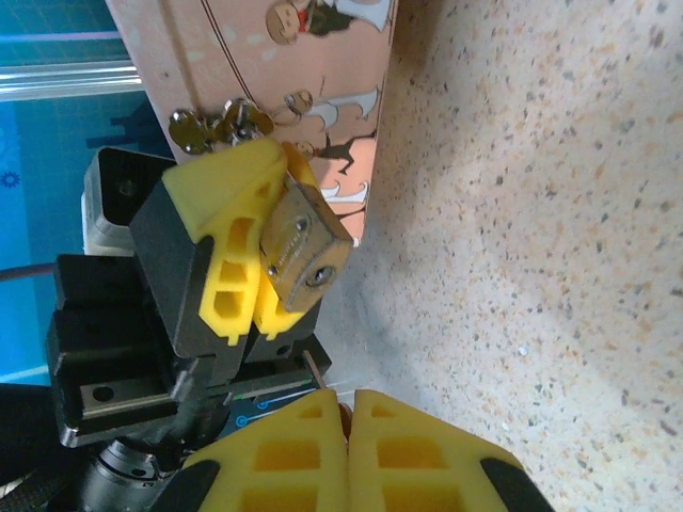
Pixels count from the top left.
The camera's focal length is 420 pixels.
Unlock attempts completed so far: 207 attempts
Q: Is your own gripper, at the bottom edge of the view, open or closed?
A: Closed or nearly closed
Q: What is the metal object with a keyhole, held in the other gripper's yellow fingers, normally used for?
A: It is normally used to lock things shut so they can't be opened without a key.
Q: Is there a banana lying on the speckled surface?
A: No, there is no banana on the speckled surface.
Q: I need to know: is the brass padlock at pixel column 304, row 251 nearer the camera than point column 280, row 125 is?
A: yes
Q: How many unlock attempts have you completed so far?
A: 207 attempts
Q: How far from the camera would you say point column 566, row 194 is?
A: 12.0 centimetres
